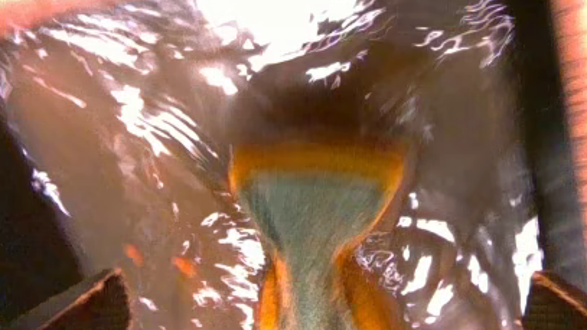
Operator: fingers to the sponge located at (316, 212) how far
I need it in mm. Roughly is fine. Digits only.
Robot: 45
